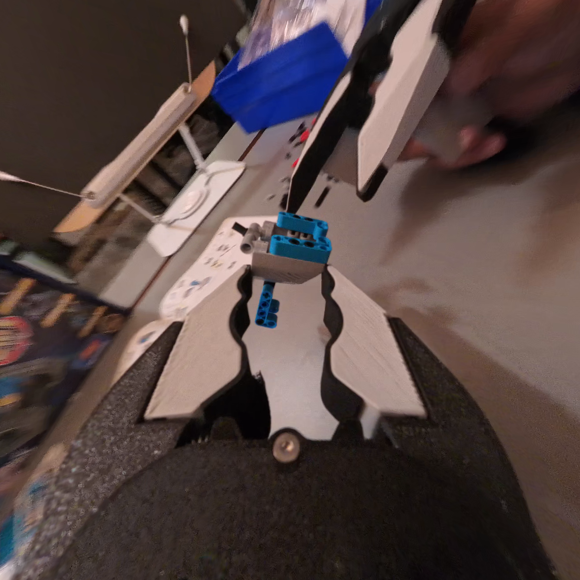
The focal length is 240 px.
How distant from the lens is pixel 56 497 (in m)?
0.047

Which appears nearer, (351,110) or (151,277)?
(351,110)

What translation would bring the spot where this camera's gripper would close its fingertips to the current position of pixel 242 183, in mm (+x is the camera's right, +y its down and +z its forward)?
(-82, -171, 269)

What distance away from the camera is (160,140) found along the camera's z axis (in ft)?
1.121

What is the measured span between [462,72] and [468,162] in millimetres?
65

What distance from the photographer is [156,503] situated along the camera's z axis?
0.044 metres

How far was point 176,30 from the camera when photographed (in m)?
0.323

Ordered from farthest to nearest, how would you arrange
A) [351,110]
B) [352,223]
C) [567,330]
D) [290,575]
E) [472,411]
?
[352,223] > [351,110] > [567,330] > [472,411] > [290,575]

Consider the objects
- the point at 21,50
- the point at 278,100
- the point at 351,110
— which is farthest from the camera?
the point at 278,100

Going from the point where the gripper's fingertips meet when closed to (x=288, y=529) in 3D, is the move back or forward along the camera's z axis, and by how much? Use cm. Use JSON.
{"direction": "back", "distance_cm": 11.2}

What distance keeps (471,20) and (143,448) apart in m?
0.227

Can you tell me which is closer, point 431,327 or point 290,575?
point 290,575

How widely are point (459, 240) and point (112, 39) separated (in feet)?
1.494

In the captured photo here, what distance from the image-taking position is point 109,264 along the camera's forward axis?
280.4cm

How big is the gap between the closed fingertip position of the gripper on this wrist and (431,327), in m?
0.102

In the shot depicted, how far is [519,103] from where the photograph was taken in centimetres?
15.9

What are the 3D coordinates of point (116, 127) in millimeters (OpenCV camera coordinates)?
(-225, -211, 316)

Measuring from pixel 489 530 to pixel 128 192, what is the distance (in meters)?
4.068

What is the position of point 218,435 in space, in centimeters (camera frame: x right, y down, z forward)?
(-1.7, 3.4, 5.7)

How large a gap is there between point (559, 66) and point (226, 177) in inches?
17.01

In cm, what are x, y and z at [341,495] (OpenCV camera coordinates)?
(1.0, 3.8, 4.5)

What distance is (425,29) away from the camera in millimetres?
101

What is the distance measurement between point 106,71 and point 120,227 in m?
3.761

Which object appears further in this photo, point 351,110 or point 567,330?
point 351,110

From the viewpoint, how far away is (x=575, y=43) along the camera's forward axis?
12.9cm

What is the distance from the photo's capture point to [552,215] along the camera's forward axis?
15.7 centimetres

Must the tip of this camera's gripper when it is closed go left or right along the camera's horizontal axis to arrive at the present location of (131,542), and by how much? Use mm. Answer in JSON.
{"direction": "left", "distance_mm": 26}
